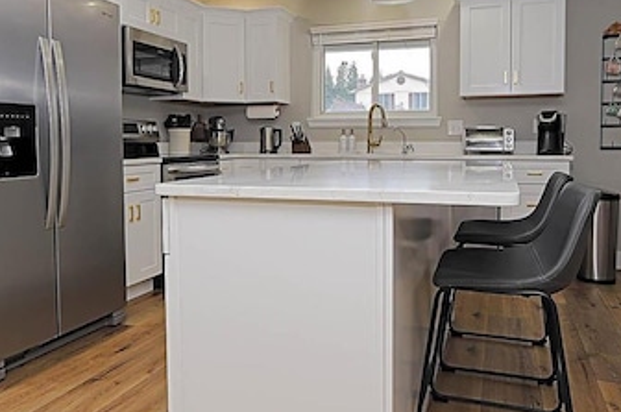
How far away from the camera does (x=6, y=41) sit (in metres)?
2.48

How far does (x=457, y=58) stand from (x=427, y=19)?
0.44 m

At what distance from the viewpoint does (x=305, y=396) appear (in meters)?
1.60

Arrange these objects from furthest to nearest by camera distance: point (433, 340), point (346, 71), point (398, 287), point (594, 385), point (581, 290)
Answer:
1. point (346, 71)
2. point (581, 290)
3. point (594, 385)
4. point (433, 340)
5. point (398, 287)

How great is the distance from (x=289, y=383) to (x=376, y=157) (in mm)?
3204

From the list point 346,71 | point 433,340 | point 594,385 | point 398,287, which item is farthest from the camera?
point 346,71

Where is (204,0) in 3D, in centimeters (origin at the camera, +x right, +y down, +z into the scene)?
(-107, -207, 569)

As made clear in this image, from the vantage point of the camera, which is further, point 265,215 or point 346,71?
point 346,71

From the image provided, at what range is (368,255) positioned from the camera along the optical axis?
4.89ft

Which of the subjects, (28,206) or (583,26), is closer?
(28,206)

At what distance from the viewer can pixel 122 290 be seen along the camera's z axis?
3.32 metres

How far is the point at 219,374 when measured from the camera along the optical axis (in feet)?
5.57

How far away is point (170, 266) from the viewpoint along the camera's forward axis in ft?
5.65

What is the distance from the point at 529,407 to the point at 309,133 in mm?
3556

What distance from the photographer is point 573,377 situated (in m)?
2.56

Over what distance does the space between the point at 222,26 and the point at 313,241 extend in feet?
13.2

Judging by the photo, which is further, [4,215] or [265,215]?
[4,215]

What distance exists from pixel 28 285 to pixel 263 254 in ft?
5.24

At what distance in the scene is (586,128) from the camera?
4.62 metres

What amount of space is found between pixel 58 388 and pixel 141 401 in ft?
1.38

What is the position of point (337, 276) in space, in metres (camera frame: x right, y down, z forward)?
(0.07, 0.18, 1.53)

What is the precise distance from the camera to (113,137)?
316 centimetres

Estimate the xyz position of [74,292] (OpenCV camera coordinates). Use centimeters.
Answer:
(-119, 43, 295)
